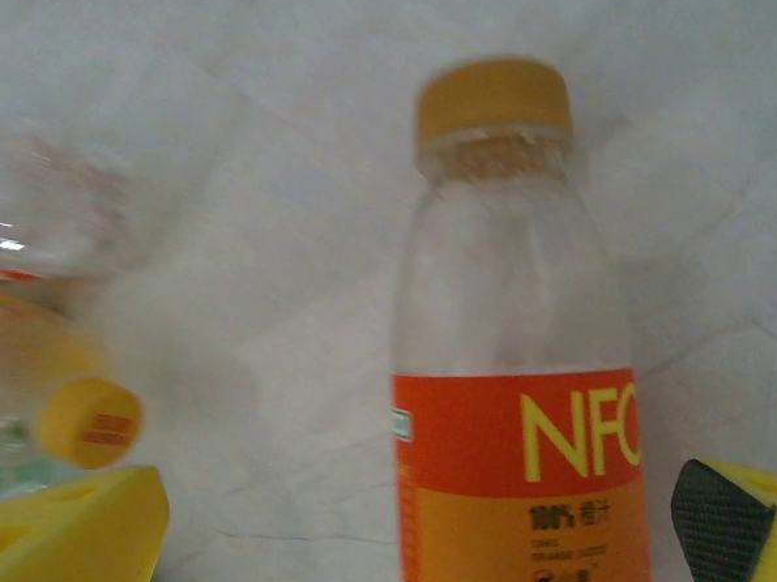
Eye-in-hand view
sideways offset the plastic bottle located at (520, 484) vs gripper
Right: 0.8 inches
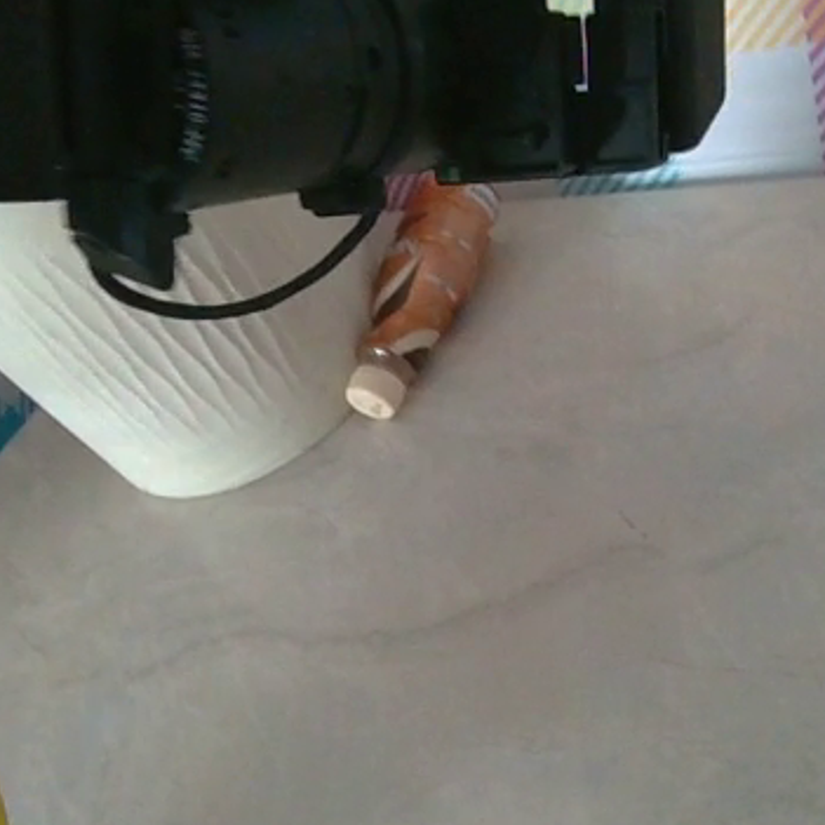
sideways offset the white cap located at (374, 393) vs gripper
Left: 1.7 inches
